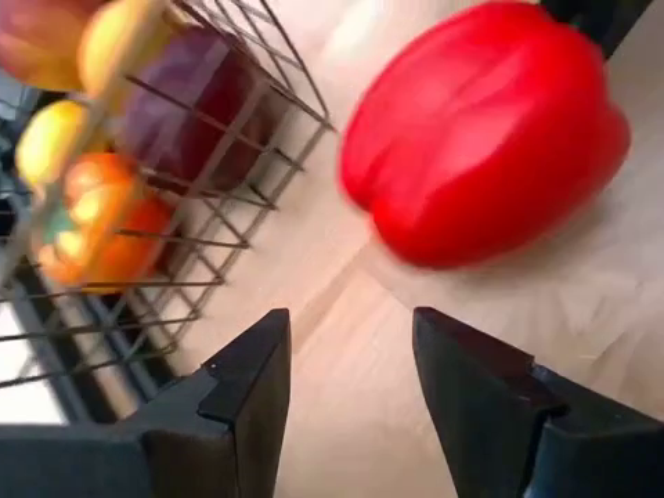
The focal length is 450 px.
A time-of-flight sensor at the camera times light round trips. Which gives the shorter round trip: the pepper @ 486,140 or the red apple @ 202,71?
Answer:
the pepper
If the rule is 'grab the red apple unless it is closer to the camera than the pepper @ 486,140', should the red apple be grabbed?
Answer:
yes
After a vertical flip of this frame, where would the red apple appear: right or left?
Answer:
left
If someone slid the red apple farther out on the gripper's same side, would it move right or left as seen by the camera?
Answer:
left
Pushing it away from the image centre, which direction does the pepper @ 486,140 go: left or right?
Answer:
right
